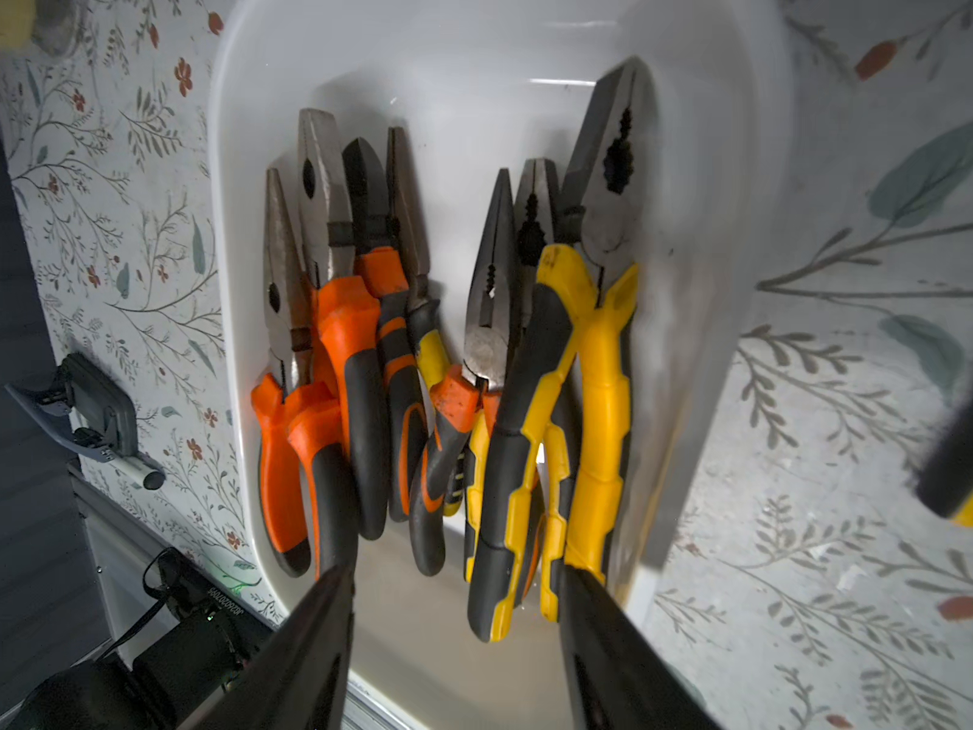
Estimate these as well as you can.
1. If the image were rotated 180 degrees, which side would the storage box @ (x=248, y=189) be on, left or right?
right
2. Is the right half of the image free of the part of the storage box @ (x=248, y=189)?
yes
